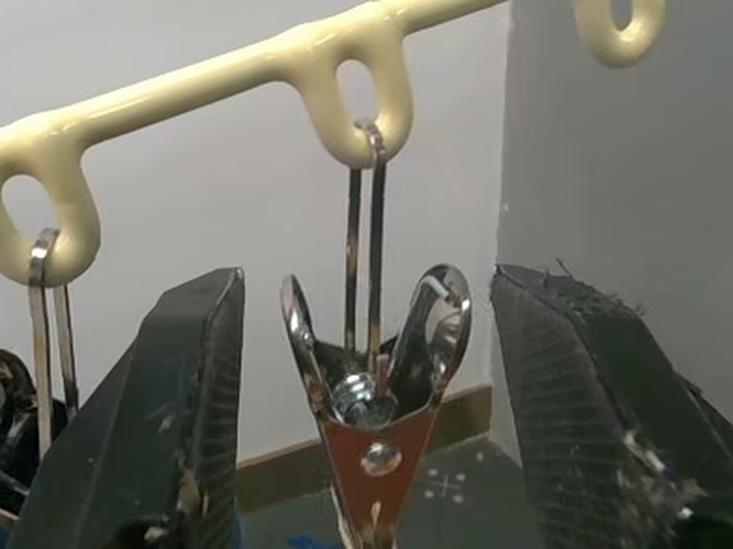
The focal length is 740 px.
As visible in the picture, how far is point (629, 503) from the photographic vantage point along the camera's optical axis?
68 mm

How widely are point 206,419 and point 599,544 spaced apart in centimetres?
4.0

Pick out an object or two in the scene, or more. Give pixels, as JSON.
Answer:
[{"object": "metal clip", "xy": [367, 432]}]

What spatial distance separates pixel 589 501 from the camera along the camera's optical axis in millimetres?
76

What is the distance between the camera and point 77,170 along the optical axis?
0.357ft

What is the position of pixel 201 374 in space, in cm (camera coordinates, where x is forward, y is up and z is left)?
(7.4, -1.0, 1.7)

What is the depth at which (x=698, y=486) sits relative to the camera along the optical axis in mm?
65

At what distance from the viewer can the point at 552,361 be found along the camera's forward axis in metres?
0.084

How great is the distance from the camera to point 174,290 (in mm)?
91

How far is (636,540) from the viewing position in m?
0.067

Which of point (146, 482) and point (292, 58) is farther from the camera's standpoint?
point (292, 58)

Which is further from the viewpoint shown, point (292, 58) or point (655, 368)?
point (292, 58)

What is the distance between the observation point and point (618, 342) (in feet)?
0.256

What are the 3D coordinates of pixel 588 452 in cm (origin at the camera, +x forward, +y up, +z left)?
(7.6, -1.8, -2.2)

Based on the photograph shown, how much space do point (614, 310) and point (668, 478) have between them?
0.076ft

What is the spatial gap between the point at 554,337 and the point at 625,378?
1.2cm

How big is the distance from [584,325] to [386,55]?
0.061m
